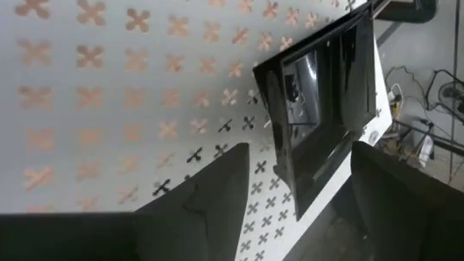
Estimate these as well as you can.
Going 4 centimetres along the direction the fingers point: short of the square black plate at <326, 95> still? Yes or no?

no

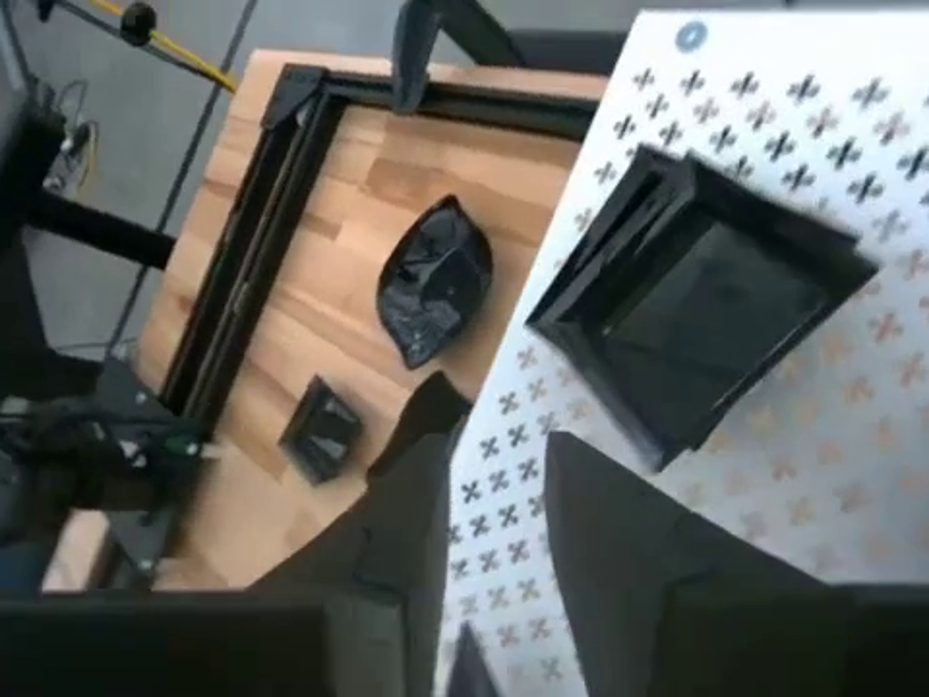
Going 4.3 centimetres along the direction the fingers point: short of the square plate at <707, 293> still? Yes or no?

yes

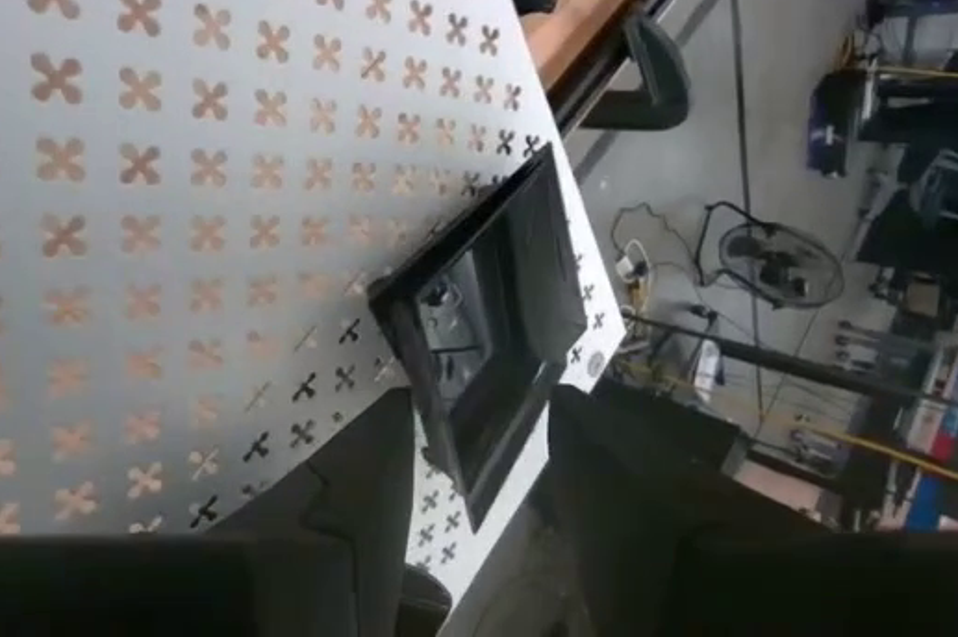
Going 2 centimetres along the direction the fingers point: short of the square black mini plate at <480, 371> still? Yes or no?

yes

